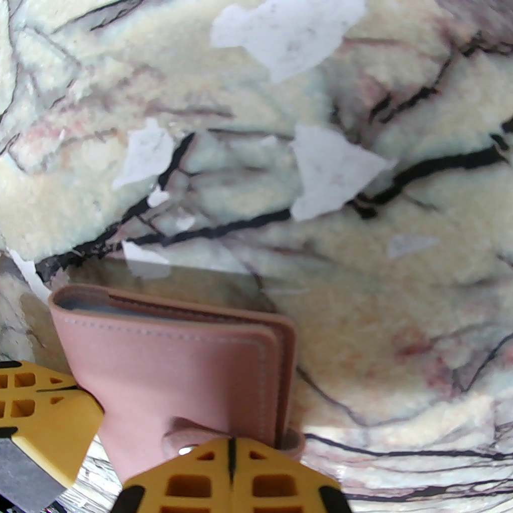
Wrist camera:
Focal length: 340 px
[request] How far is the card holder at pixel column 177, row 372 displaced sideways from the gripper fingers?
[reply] Left: 17 mm.
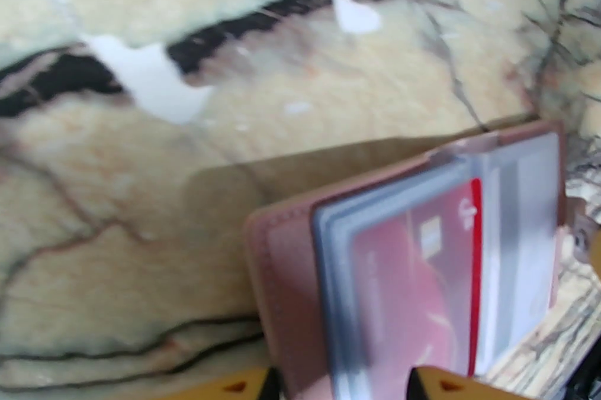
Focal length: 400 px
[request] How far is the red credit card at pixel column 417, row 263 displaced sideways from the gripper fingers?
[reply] Right: 26 mm.
